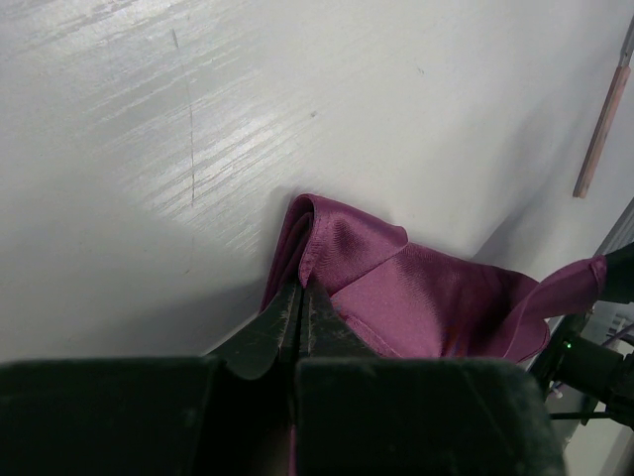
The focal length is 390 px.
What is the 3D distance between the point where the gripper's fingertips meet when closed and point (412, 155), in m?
0.081

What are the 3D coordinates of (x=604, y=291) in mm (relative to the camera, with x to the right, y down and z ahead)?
(180, 30, 242)

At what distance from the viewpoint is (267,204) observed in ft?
0.442

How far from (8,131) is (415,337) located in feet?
0.656

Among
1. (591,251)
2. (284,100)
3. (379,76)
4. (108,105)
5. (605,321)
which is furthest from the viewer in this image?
(605,321)

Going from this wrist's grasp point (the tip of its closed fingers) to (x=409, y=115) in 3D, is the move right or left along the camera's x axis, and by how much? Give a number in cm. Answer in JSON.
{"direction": "right", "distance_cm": 4.5}

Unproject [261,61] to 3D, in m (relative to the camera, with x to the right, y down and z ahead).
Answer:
(-0.018, -0.055, 0.116)

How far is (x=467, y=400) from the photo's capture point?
32mm

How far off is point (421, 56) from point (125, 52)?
119mm

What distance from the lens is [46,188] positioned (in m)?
0.090

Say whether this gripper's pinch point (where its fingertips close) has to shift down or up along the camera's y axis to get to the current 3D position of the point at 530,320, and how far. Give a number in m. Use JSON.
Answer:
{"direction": "down", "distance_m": 0.037}

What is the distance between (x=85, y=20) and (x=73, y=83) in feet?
0.046

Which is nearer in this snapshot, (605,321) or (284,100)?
(284,100)

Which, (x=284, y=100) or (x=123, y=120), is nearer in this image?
(x=123, y=120)

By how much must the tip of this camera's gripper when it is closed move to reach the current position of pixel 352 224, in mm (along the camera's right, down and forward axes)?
(18, -24, 1)

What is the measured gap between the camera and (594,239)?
1.567 feet

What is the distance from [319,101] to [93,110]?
0.235 ft

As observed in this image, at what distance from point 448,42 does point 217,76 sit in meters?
0.115

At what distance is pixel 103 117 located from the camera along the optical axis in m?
0.094

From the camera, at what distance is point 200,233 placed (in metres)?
0.121

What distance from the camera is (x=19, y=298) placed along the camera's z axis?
0.094 meters

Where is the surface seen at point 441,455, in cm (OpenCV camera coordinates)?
(0.9, 1.6, 2.9)

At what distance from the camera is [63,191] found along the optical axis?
9.3 cm

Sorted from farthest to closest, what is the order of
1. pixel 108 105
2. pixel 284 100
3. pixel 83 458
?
pixel 284 100, pixel 108 105, pixel 83 458

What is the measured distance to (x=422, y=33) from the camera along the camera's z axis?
159 millimetres

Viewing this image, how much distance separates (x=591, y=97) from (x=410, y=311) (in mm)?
257
